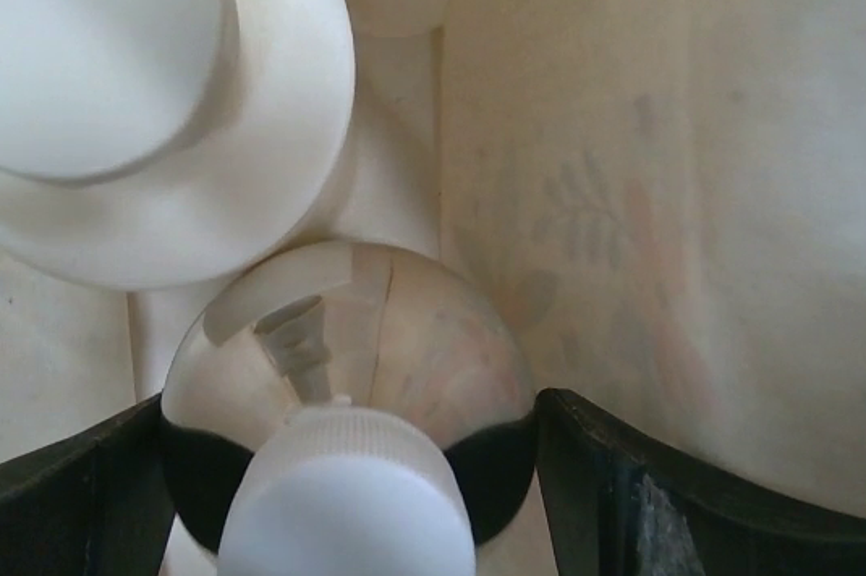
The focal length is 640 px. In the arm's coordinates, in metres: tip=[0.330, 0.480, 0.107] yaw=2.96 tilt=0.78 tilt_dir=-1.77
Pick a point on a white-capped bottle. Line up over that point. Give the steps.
White-capped bottle: pixel (89, 80)
Spot straight below the gripper: (364, 399)
Error right in the image ≈ -0.030 m
Error up in the image ≈ 0.053 m
Image right, in the arm's axes = (cos(yaw), sin(yaw)) = (cos(2.96), sin(2.96)) = (-0.984, 0.181)
Image up, in the arm's axes = (-sin(yaw), cos(yaw)) = (-0.181, -0.984)
Move = error right × image right + error up × image up = -0.030 × (-0.984, 0.181) + 0.053 × (-0.181, -0.984) = (0.020, -0.058) m
New position = tip + move = (0.330, 0.480) + (0.020, -0.058) = (0.350, 0.422) m
Distance to move = √(0.020² + (-0.058)²) = 0.061 m
Already lined up (within 0.02 m)? 0.061 ≥ 0.02, so no
